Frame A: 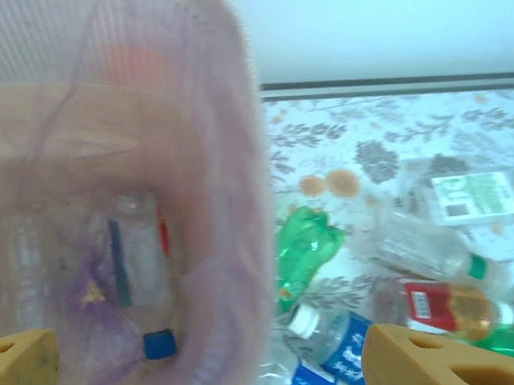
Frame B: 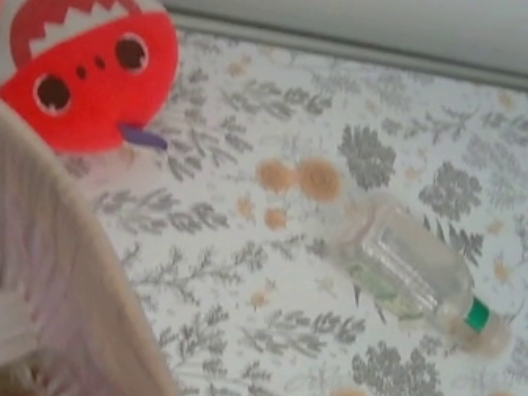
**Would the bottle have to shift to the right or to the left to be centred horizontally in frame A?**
left

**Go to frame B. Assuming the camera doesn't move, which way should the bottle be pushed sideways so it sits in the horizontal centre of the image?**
left

